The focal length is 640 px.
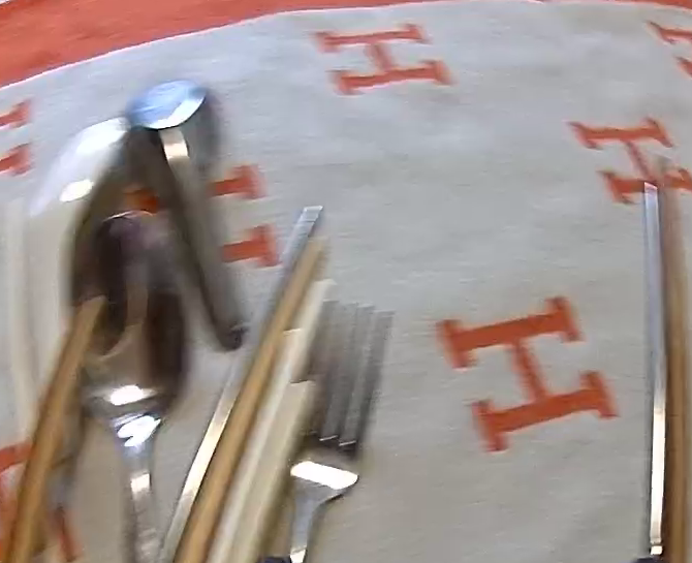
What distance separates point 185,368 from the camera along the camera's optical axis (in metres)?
0.193

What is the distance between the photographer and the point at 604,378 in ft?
0.662

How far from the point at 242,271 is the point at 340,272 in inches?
1.32

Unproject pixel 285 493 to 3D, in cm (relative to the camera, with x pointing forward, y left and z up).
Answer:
(17.6, 1.8, -6.0)

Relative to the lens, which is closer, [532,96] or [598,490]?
[598,490]

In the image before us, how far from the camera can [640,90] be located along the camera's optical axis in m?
0.274

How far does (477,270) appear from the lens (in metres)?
0.220

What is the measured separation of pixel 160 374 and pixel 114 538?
5.2 cm

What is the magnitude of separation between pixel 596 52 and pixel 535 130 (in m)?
0.074

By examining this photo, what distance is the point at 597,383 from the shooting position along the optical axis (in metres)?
0.201

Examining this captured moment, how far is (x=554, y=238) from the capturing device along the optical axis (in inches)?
8.99

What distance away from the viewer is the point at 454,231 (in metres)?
0.227

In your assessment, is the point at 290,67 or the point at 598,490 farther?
the point at 290,67

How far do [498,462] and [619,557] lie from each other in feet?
0.165

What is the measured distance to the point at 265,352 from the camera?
19.8 cm

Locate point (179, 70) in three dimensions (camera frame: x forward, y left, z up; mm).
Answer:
(264, 75, 94)

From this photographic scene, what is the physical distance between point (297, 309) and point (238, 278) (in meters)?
0.024

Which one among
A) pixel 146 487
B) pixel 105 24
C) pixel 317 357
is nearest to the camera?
pixel 146 487

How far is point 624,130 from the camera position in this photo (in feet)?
0.851

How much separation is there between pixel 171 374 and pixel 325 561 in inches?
2.89

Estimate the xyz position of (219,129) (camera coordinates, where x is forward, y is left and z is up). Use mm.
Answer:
(247, 51, 62)

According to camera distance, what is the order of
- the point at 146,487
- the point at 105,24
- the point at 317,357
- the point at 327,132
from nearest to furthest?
the point at 146,487
the point at 317,357
the point at 327,132
the point at 105,24
